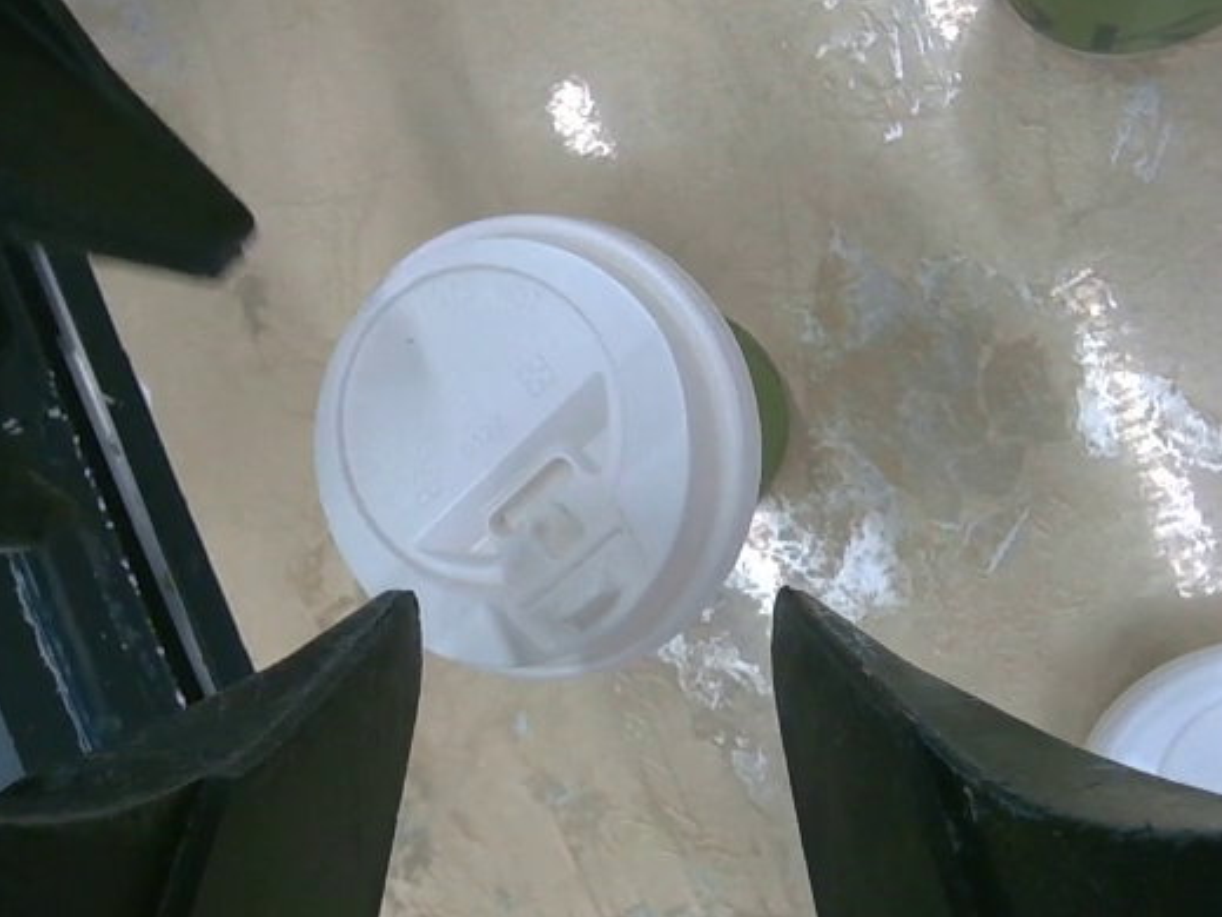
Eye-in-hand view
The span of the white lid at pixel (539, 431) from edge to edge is 8.7 cm.
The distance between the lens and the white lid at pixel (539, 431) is 16.7 cm.
